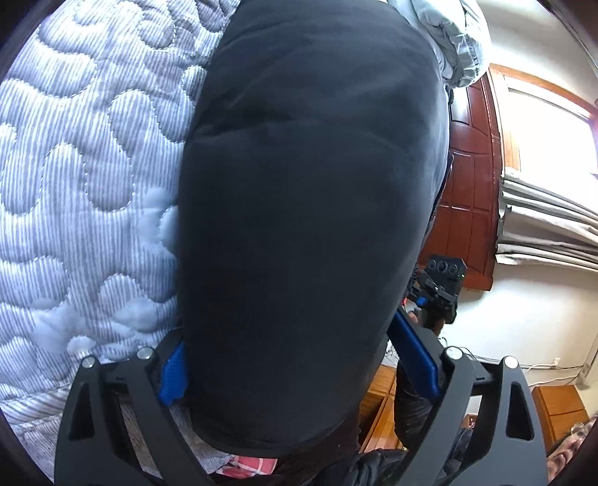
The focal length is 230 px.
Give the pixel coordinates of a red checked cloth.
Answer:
(247, 464)

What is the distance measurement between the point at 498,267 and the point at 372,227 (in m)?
1.731

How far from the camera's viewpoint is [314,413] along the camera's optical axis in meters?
0.105

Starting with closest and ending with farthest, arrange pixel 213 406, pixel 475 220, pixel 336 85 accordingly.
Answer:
pixel 336 85 < pixel 213 406 < pixel 475 220

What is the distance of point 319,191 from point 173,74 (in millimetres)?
120

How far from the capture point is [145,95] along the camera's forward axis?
85 mm

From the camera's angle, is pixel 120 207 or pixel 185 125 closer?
pixel 120 207

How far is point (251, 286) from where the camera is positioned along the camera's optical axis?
0.300 ft

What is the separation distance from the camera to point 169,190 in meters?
0.114

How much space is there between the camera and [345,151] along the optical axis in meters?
0.086

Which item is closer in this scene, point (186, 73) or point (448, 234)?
point (186, 73)

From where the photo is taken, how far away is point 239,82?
0.089 m

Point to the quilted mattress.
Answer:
(75,187)

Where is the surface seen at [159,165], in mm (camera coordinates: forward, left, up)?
(104, 77, 45)

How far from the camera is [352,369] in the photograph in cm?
10.5

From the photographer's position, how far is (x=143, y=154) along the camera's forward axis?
9.4 centimetres

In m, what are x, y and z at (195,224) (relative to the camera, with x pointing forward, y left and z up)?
(0.096, 0.047, 0.011)

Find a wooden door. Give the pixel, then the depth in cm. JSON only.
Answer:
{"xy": [471, 150], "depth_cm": 105.4}

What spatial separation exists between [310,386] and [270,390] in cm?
2.0

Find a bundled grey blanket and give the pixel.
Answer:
(449, 37)

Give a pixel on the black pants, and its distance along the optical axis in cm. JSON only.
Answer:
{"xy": [307, 224], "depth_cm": 8.9}

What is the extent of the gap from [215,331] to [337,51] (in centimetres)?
14.0
